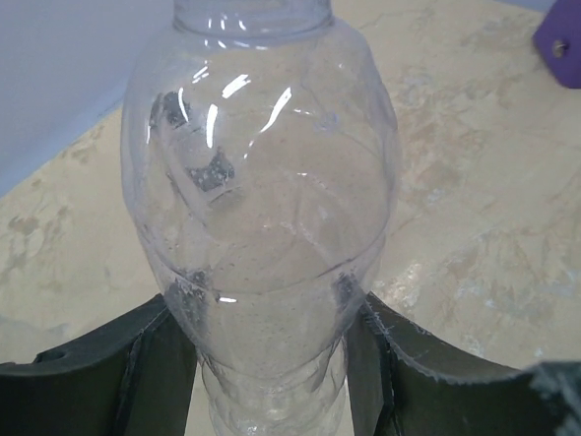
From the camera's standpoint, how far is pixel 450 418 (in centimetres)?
5.0

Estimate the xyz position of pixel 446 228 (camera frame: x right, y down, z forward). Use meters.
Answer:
(0.164, 0.011, 0.400)

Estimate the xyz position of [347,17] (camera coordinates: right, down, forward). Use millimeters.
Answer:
(93, -328, 623)

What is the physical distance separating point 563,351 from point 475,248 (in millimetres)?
114

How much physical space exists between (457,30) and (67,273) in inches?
24.67

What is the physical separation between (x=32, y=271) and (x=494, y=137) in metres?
0.577

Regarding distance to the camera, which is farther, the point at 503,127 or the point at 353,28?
the point at 353,28

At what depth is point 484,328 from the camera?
34.2 centimetres

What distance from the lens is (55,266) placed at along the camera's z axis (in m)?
0.460

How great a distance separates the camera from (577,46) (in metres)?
0.442

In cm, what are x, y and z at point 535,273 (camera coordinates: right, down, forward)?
(23.4, 5.3, 36.0)

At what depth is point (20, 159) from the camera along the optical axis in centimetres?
56.1

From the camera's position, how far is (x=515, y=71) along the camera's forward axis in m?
0.501

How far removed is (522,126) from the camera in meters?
0.453

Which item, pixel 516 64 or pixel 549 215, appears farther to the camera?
pixel 516 64

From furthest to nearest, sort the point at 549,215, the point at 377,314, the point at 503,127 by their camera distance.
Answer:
1. the point at 503,127
2. the point at 549,215
3. the point at 377,314

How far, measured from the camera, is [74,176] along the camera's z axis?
1.759 ft

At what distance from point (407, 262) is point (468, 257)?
0.060 metres

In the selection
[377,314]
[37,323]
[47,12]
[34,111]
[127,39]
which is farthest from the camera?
[127,39]

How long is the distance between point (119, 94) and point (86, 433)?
0.658m

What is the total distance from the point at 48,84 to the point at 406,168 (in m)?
0.507

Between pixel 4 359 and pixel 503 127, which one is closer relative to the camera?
pixel 4 359

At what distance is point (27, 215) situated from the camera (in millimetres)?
513
